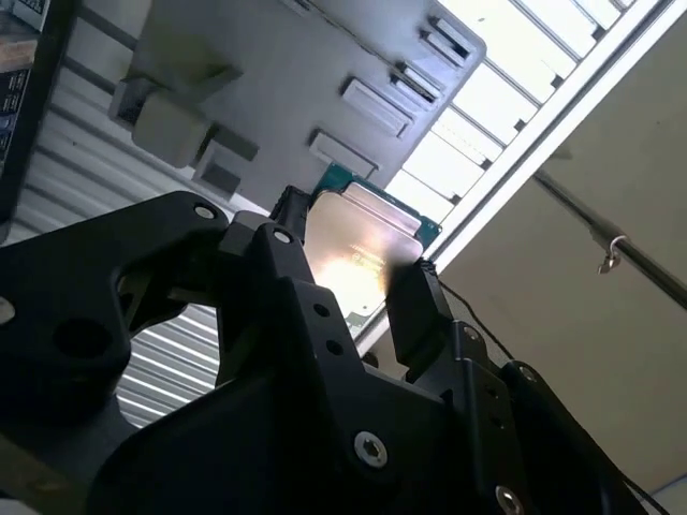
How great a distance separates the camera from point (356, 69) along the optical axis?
317 millimetres

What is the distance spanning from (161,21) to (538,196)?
1.192m

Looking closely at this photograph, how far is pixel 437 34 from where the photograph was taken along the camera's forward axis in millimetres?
286

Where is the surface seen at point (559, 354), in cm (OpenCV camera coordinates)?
(81.2, 36.7, 157.8)

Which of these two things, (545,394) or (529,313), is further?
(529,313)

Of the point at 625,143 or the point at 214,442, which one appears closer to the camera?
the point at 214,442

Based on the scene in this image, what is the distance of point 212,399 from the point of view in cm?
6.8

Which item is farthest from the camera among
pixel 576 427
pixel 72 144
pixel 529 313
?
pixel 529 313

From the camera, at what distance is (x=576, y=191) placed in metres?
1.272

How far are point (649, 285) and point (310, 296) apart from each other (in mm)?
1689

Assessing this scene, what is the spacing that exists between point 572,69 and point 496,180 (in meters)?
0.102

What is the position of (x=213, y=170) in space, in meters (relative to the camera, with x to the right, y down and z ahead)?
(-0.105, -0.070, 0.343)

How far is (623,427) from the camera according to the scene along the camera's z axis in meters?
1.822

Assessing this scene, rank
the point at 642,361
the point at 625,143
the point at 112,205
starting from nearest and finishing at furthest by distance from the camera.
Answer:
the point at 112,205
the point at 625,143
the point at 642,361

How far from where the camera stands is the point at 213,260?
0.331 feet

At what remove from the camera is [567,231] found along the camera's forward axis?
1.314 m

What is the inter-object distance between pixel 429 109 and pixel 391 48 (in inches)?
2.09

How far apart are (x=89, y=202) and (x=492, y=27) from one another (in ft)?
1.191

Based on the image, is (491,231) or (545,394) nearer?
(545,394)

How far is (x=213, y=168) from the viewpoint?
344mm

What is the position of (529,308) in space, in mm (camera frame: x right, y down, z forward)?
(649, 180, 1468)

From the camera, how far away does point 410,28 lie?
0.303 metres

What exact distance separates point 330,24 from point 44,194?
0.286 m
